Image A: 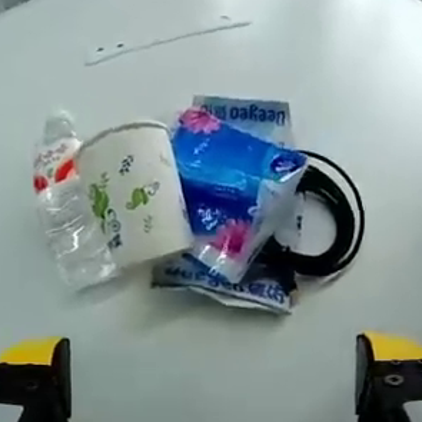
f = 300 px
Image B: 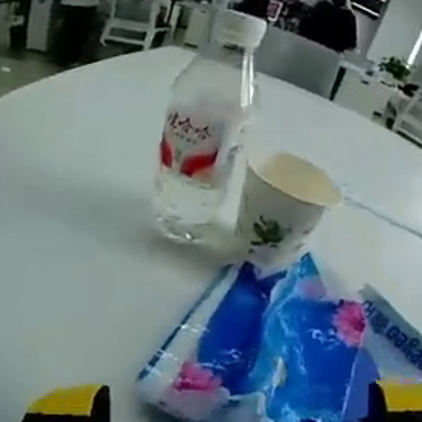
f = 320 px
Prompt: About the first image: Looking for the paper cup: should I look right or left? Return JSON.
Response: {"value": "left"}

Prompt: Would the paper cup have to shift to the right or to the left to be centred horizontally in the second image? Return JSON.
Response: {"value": "left"}

